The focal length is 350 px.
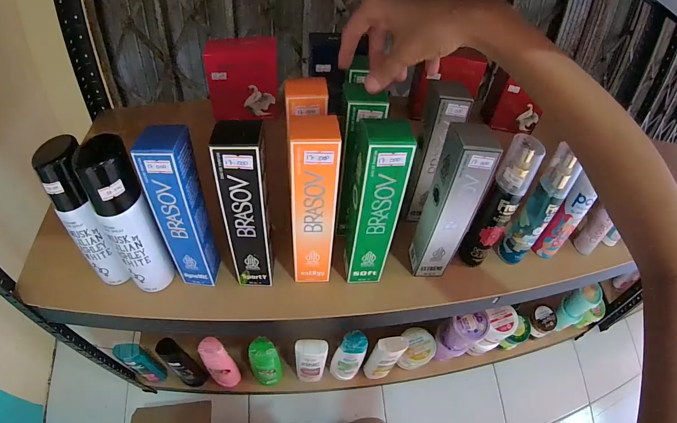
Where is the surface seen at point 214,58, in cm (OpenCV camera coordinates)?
(-16.7, -21.1, 42.6)

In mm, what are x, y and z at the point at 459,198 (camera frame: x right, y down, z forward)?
(103, -10, 285)

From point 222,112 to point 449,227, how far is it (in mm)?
373

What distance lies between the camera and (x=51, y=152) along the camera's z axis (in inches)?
8.13

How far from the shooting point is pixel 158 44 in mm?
614

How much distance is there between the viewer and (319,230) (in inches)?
11.88

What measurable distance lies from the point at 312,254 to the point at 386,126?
0.142 m

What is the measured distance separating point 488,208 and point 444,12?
0.216 metres

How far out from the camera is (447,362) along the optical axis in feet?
2.281

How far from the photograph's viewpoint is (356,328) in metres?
0.552

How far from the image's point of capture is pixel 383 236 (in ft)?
1.034

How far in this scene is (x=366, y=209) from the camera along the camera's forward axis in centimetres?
28.4

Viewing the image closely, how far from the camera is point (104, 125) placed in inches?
20.32

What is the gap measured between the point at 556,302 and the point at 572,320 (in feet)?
0.226

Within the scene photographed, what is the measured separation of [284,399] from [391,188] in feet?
2.084

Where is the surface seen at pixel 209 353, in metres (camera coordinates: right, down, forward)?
(-0.205, 0.234, 0.507)

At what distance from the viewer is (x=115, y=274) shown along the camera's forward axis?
0.309m
